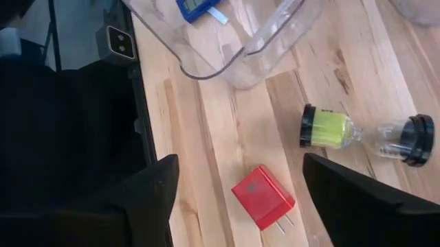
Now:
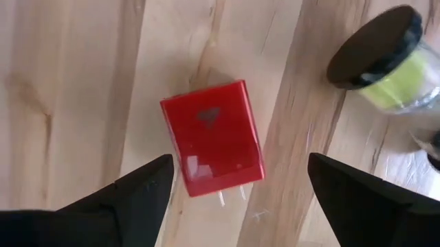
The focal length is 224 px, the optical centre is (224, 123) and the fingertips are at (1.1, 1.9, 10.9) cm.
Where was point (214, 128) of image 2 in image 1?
[255, 193]
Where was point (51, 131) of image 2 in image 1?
[199, 220]
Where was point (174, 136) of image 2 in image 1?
[241, 202]
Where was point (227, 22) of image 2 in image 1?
[247, 142]
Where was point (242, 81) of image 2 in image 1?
[262, 164]
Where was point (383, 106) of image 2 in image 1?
[334, 146]
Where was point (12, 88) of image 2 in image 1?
[180, 206]
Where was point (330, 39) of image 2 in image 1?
[296, 122]
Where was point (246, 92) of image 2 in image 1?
[266, 169]
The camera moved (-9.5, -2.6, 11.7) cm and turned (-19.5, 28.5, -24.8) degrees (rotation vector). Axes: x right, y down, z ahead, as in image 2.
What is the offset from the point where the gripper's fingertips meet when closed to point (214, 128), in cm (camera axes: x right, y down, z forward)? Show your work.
Same point in image 1: (255, 193)
Lens distortion: small
Without the rotation = (255, 193) rotated by (19.5, -28.5, 24.8) degrees = (126, 99)
Shift in x = 126 - 214 = -88 px
Pixels from centre = 126 - 224 = -98 px
Depth = (focal length * move right - pixels from centre * move ahead) / shift = (224 * (-9.5) - (-98) * 11.7) / (-88) = (-2128 - (-1146.6)) / (-88) = -981.4 / (-88) = 11.2 cm
Right of the camera = (x - centre x) * depth / focal length = (214 - 224) * 11.2 / 224 = -0.5 cm
Down from the camera = (y - centre y) * depth / focal length = (128 - 123) * 11.2 / 224 = 0.2 cm
Offset = (right, down, depth) - fingertips = (-0.5, 0.2, 11.2) - (1.1, 1.9, 10.9) = (-1.6, -1.7, 0.3) cm
Between the fingers? maybe
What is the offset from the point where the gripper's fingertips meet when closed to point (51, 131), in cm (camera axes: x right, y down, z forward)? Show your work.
Same point in image 1: (199, 220)
Lens distortion: small, but the shift is too small to rely on once the turn is undone
Depth ≈ 13.4 cm
Right of the camera ≈ -10.6 cm
Down from the camera ≈ 0.5 cm
Offset = (right, down, depth) - fingertips = (-10.6, 0.5, 13.4) - (1.1, 1.9, 10.9) = (-11.7, -1.4, 2.5) cm
Between the fingers? no
